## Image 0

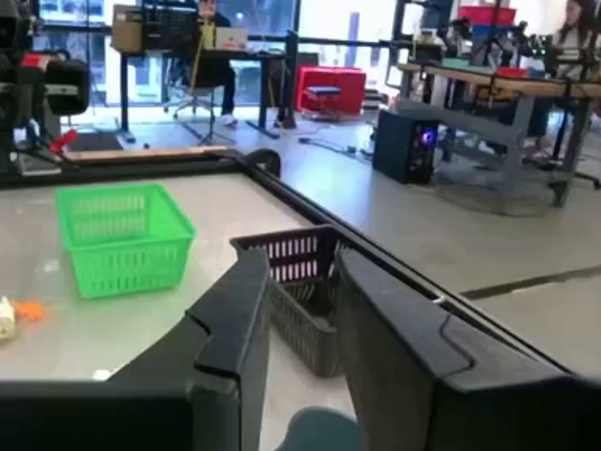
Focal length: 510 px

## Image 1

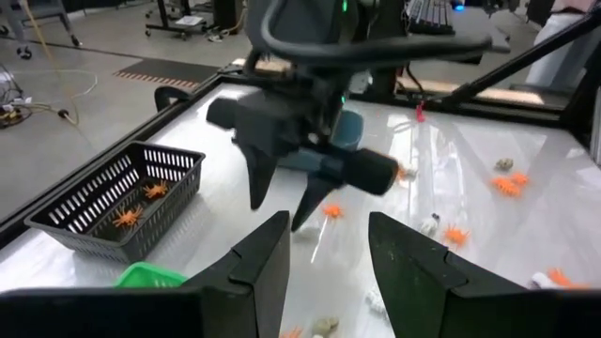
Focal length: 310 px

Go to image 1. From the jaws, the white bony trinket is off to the right as seen in the photo.
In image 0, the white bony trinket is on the left.
